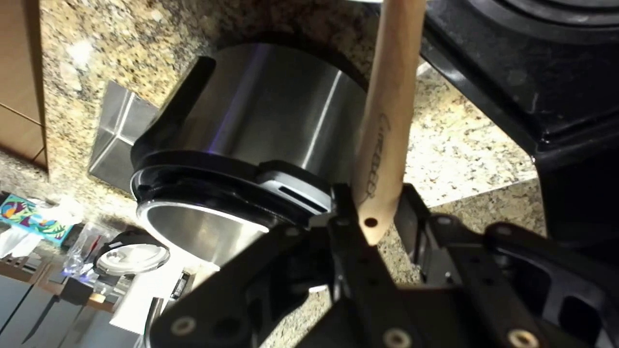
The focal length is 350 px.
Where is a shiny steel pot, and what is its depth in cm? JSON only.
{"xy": [248, 141], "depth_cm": 28.5}
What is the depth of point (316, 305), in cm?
70.0
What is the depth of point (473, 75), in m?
0.29
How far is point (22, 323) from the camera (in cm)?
382.3
